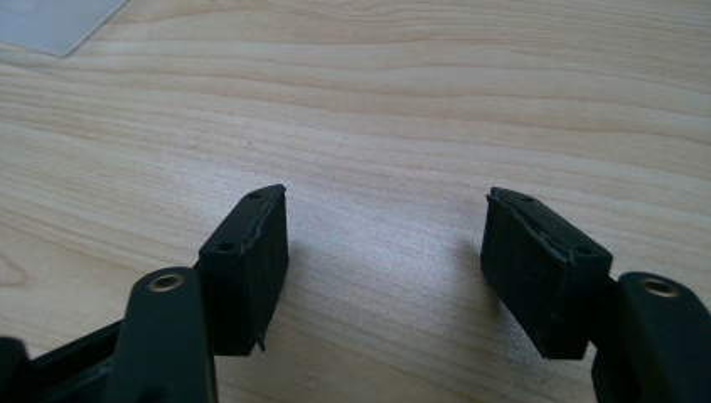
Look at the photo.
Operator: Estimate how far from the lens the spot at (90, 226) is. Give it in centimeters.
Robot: 11.4
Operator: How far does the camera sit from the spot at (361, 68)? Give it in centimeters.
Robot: 14.8
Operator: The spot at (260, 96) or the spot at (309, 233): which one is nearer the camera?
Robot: spot at (309, 233)
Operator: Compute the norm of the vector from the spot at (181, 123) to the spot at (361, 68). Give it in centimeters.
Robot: 7.2
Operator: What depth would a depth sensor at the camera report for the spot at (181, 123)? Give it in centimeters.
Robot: 13.4
